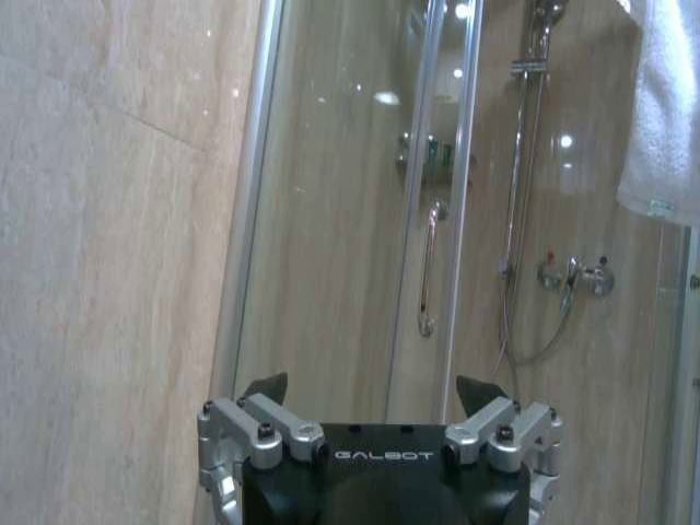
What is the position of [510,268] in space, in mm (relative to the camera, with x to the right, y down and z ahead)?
(505, -1, 1162)

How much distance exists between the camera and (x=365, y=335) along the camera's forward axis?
542mm

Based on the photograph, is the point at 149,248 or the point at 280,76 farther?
the point at 280,76

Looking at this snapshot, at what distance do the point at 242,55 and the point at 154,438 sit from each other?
52.3cm

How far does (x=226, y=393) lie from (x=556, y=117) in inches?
45.29

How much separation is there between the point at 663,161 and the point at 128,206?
2.424 ft

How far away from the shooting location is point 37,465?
460 mm

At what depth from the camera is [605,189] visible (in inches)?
41.55

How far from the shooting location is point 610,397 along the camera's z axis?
982 mm

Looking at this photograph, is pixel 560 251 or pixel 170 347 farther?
pixel 560 251

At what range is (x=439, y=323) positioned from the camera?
0.497 m

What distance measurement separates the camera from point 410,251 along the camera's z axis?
51.5 centimetres

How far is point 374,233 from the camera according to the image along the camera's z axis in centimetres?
55.7

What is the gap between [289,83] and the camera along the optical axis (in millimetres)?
685

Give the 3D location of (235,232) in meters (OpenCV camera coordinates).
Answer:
(-0.228, -0.052, 0.675)

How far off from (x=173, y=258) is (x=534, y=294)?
3.332ft

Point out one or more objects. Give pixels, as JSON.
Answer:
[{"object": "glass shower door", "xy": [362, 207]}]
